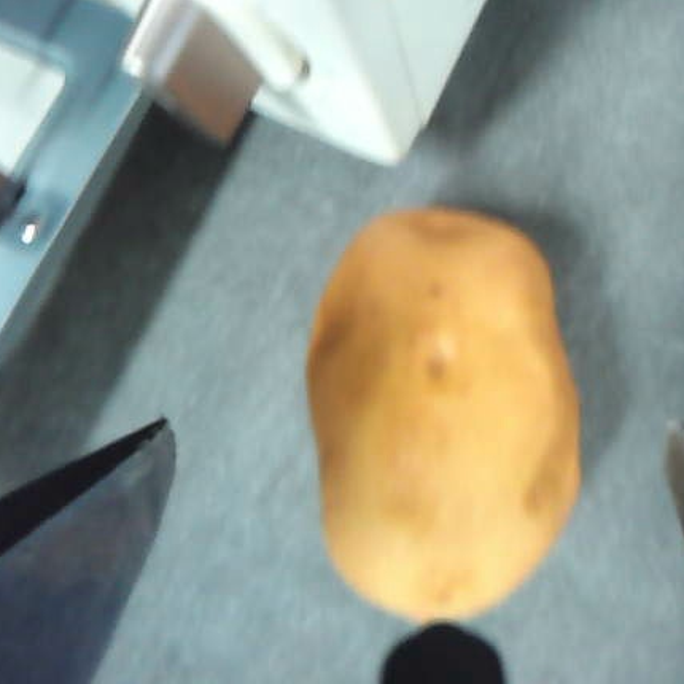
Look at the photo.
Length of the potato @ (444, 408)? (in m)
0.090 m.
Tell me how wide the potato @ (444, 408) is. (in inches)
2.3 in.
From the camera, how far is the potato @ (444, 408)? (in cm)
14.5 cm.
